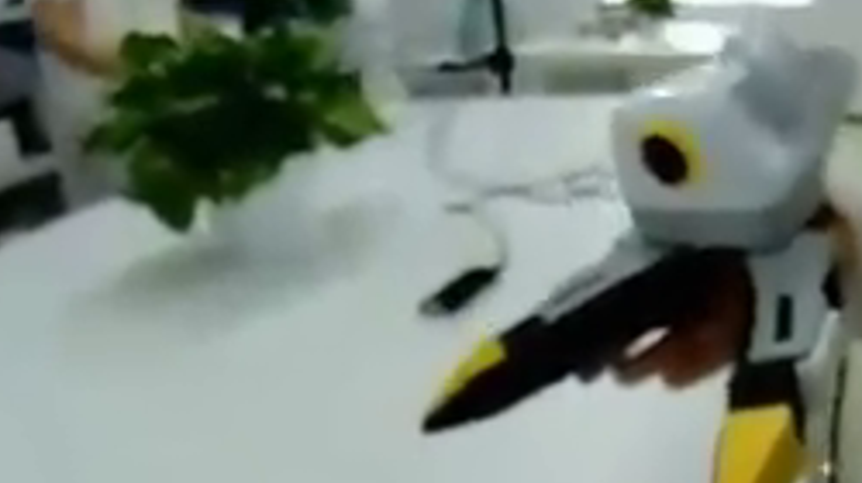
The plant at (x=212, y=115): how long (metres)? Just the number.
0.280

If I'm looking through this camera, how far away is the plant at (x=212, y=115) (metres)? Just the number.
0.778

